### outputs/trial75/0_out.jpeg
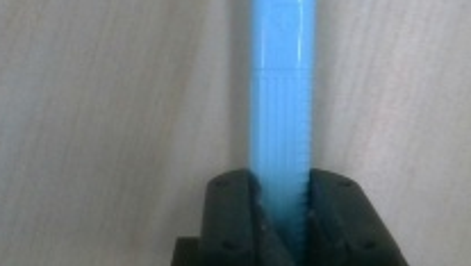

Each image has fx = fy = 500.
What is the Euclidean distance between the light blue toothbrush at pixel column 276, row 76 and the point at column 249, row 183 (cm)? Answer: 2.0 cm
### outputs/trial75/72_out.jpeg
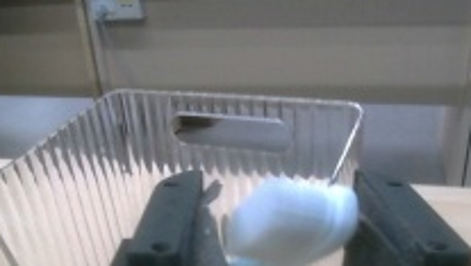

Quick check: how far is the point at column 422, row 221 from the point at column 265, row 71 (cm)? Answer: 136.7 cm
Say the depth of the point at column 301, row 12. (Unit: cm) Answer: 134.8 cm
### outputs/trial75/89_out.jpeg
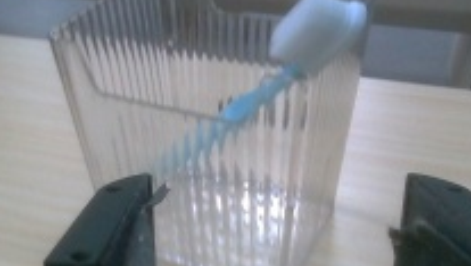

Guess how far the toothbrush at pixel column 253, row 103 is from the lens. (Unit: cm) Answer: 16.8 cm
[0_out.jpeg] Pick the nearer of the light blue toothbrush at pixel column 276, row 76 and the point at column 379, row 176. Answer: the light blue toothbrush at pixel column 276, row 76
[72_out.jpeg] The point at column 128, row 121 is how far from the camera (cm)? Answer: 21.1 cm
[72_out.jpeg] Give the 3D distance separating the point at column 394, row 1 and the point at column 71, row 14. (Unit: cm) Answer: 90.3 cm
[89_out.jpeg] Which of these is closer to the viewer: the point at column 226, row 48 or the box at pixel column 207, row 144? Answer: the box at pixel column 207, row 144
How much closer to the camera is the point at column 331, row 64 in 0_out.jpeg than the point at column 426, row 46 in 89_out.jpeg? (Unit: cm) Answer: 199.8 cm
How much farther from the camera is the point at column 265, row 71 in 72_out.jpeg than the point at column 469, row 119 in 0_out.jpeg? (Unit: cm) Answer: 131.7 cm
